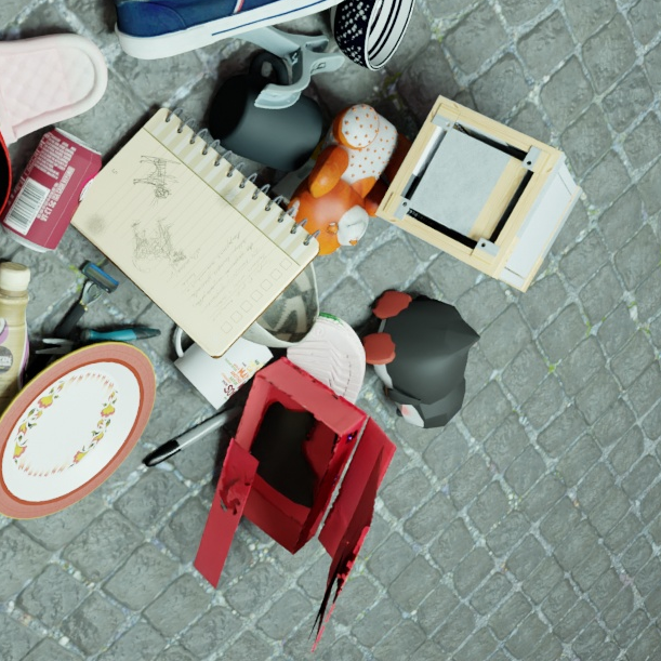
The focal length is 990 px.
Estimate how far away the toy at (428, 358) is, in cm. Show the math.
Edge pixels: (438, 300), (406, 422)
Real size across the view ~ 16.3 cm
Size in pixels = sqrt((438 - 406)**2 + (422 - 300)**2) = 126 px
Depth = focal length * real size / size in pixels = 990 * 16.3 / 126 = 128.1 cm
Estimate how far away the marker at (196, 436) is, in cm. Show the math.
Edge pixels: (143, 464), (241, 407)
Real size across the view ~ 13.9 cm
Size in pixels = sqrt((241 - 143)**2 + (464 - 407)**2) = 113 px
Depth = focal length * real size / size in pixels = 990 * 13.9 / 113 = 121.8 cm
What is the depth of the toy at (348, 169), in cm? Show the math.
Edge pixels: (390, 122), (318, 255)
Real size across the view ~ 16.4 cm
Size in pixels = sqrt((390 - 318)**2 + (255 - 122)**2) = 151 px
Depth = focal length * real size / size in pixels = 990 * 16.4 / 151 = 107.5 cm
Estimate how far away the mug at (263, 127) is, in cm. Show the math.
Edge pixels: (225, 78), (307, 161)
Real size across the view ~ 12.4 cm
Size in pixels = sqrt((307 - 225)**2 + (161 - 78)**2) = 117 px
Depth = focal length * real size / size in pixels = 990 * 12.4 / 117 = 104.9 cm
